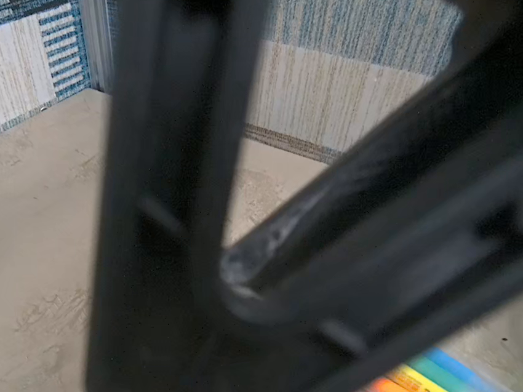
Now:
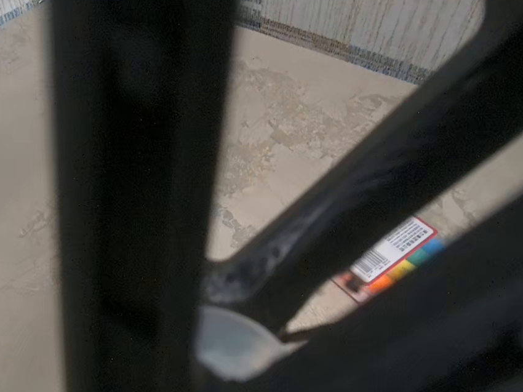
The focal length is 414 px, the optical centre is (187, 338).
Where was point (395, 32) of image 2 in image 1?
[362, 136]
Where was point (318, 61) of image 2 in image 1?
[294, 161]
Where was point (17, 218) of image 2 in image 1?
[13, 312]
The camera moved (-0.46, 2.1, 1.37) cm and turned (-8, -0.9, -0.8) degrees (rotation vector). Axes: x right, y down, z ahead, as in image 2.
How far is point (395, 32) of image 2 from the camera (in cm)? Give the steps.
Match in image 1: (362, 136)
Lens distortion: small, but non-square pixels can throw off triangulation
Depth ≈ 51.7 cm
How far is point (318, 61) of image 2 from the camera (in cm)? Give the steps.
Match in image 1: (294, 161)
Lens distortion: small, but non-square pixels can throw off triangulation
Depth ≈ 51.1 cm
